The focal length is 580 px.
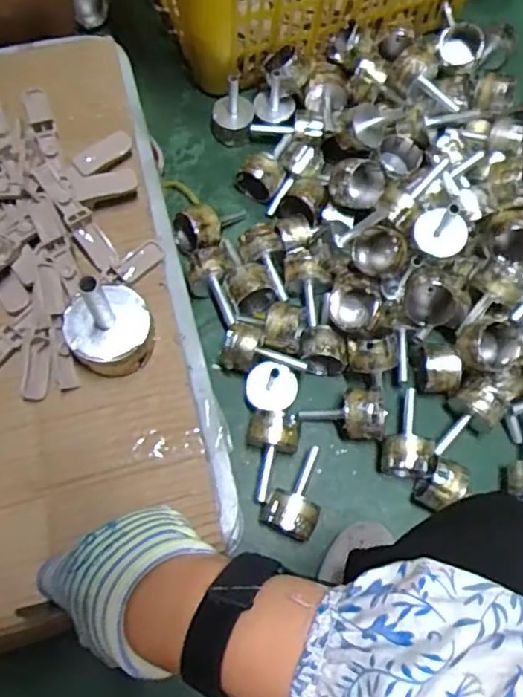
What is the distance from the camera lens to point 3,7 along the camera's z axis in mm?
543

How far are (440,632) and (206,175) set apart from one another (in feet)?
2.427

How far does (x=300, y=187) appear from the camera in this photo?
0.809m

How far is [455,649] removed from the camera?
0.230m

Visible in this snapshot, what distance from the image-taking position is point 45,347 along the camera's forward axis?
0.448m

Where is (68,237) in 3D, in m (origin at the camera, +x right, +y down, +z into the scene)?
(-0.157, -0.090, 0.472)

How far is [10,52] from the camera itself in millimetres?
561

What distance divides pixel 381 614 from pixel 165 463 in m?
0.224

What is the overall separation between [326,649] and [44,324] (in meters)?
0.312

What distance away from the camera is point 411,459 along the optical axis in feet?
2.274

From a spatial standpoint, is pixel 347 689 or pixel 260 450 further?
pixel 260 450

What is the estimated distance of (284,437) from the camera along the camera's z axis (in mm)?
699

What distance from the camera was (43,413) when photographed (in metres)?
0.448

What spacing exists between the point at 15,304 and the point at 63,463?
134 millimetres

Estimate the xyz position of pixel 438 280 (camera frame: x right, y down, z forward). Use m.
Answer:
(0.216, -0.083, 0.704)

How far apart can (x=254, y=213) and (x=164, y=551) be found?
62.0 cm

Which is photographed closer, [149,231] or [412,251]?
[149,231]

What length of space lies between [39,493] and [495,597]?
0.316 meters

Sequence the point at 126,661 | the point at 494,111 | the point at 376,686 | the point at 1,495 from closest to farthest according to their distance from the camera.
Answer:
the point at 376,686
the point at 126,661
the point at 1,495
the point at 494,111

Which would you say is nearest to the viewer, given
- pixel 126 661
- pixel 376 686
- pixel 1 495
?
pixel 376 686

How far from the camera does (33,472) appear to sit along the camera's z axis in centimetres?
43.4

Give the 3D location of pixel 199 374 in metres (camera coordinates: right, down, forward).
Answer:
(-0.051, 0.021, 0.478)

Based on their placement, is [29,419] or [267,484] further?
[267,484]
